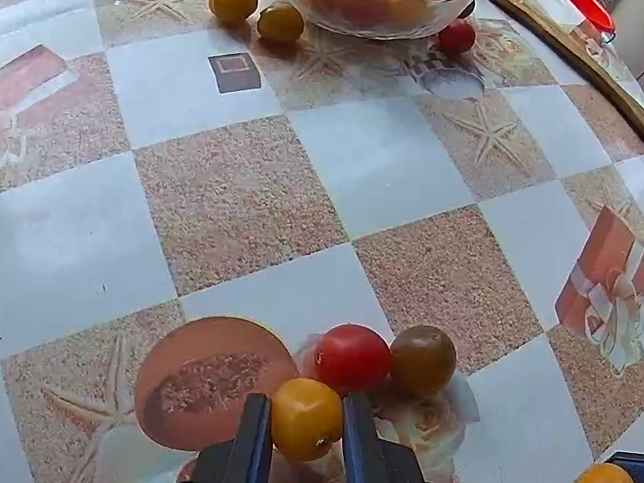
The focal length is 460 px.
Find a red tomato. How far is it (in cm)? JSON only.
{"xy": [350, 359], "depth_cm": 13.8}
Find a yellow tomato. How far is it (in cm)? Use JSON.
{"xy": [305, 409], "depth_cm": 11.9}
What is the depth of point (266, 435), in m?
0.108
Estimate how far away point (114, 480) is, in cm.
12.5
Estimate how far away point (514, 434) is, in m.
0.160
